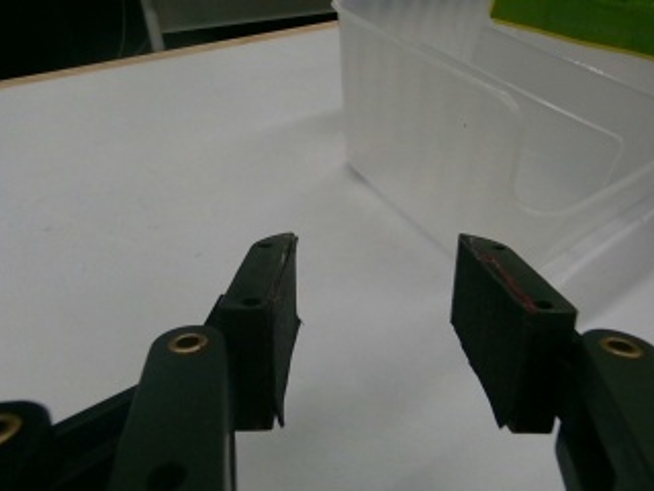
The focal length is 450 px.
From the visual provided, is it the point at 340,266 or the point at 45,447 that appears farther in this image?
the point at 340,266

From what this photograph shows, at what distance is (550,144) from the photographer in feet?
0.835

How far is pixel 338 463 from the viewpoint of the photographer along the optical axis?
15.1 centimetres

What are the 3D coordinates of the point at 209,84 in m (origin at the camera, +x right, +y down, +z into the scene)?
(-0.092, -0.125, 0.347)

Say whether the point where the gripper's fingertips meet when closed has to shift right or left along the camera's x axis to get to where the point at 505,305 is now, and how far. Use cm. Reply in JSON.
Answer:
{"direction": "right", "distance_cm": 2.1}

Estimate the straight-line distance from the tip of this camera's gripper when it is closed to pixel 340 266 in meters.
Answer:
0.102

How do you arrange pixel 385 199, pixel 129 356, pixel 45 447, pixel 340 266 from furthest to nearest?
pixel 385 199
pixel 340 266
pixel 129 356
pixel 45 447

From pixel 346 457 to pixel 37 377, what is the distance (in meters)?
0.121

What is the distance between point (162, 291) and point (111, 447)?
0.476 feet

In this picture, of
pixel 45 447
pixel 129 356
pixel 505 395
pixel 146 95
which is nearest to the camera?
pixel 45 447

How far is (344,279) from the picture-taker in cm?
21.0

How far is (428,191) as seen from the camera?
211 mm

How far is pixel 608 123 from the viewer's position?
24.6cm

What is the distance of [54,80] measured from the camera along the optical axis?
348 millimetres

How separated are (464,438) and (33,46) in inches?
67.53

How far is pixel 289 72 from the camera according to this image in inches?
14.43

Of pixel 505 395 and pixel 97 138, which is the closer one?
pixel 505 395

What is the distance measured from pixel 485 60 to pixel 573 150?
0.081 meters

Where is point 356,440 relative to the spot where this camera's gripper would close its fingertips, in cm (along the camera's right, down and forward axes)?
(-0.1, 6.2, 4.3)

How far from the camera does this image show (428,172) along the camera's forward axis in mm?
204

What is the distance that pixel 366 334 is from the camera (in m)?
0.188

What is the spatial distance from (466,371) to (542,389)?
0.107 meters

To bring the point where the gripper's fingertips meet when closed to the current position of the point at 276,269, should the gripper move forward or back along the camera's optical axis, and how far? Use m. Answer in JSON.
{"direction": "back", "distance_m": 0.024}

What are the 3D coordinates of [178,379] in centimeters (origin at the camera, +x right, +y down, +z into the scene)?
(-2.1, 1.9, 6.2)

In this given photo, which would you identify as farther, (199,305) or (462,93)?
(199,305)

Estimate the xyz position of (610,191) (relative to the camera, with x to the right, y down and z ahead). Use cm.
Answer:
(12.3, -2.3, 19.0)

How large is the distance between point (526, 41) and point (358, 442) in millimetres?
252
